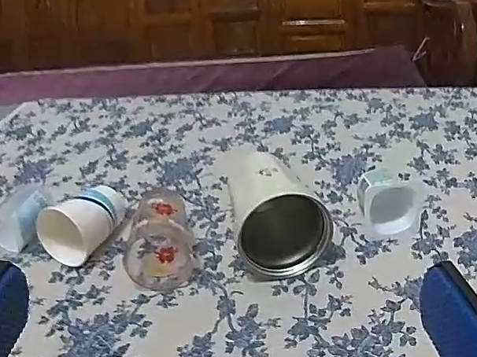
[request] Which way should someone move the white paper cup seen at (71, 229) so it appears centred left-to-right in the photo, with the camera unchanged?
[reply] Right.
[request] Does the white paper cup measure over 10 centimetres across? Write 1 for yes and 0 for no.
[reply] 0
